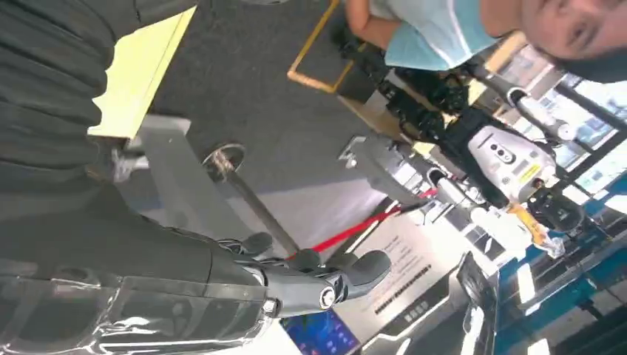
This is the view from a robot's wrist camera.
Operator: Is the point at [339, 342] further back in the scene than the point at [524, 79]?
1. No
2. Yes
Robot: 2
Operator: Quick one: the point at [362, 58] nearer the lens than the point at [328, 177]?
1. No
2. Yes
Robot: 2
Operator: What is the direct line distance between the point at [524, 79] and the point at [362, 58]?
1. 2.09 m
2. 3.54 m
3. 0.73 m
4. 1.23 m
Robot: 4
